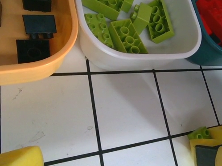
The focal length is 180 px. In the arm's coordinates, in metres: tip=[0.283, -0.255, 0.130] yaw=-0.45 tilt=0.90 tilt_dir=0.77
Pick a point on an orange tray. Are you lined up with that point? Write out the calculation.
Orange tray: pixel (29, 70)
Spot straight below the gripper: (85, 155)
Error right in the image ≈ -0.064 m
Error up in the image ≈ 0.067 m
Image right, in the arm's axes = (cos(yaw), sin(yaw)) = (cos(-0.45), sin(-0.45)) = (0.900, -0.435)
Image up, in the arm's axes = (-sin(yaw), cos(yaw)) = (0.435, 0.900)
Move = error right * image right + error up * image up = -0.064 * (0.900, -0.435) + 0.067 * (0.435, 0.900) = (-0.028, 0.088) m
Target = tip + move = (0.283, -0.255) + (-0.028, 0.088) = (0.255, -0.167) m
Distance to move = sqrt((-0.028)^2 + 0.088^2) = 0.092 m
Lined up (within 0.02 m)? 0.092 >= 0.02, so no
